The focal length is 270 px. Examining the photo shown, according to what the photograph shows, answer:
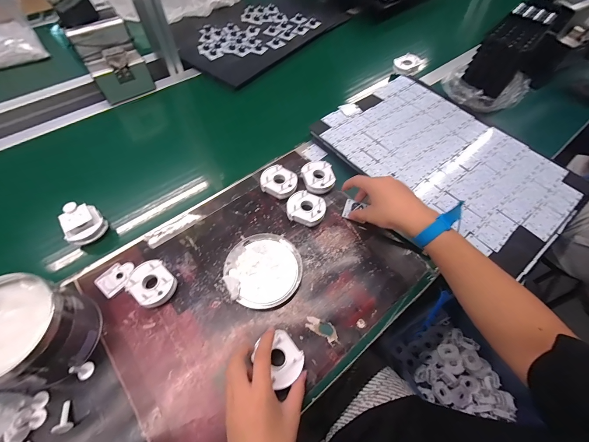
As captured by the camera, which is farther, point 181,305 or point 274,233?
point 274,233

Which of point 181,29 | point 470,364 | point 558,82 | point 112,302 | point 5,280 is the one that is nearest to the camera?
point 5,280

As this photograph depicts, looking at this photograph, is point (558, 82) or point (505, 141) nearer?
point (505, 141)

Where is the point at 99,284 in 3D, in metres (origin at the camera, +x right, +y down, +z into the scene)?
(-0.316, 0.102, 0.439)

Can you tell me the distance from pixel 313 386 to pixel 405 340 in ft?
2.745

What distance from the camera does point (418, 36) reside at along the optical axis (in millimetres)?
1498

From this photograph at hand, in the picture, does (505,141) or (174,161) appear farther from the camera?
(174,161)

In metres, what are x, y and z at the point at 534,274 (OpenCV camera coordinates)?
(1.132, 0.253, 1.282)

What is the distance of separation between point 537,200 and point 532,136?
1.770ft

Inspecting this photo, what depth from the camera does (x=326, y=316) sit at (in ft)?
1.405

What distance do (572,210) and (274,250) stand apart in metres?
0.575

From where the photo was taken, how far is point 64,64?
821mm

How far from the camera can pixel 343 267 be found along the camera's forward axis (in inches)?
18.59

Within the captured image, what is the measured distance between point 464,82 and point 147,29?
0.830 metres

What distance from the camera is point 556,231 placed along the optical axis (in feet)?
1.637

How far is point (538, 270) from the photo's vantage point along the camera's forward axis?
1.262 metres

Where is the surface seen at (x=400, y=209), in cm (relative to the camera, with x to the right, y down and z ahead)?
(16.4, -1.8, 42.0)

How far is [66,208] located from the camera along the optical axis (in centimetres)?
47.2

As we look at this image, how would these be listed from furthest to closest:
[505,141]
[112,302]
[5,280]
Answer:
[505,141]
[112,302]
[5,280]

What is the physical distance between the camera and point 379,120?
636mm

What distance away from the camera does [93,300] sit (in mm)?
433

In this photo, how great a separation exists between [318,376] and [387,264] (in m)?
0.213

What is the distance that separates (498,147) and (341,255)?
44.3 cm
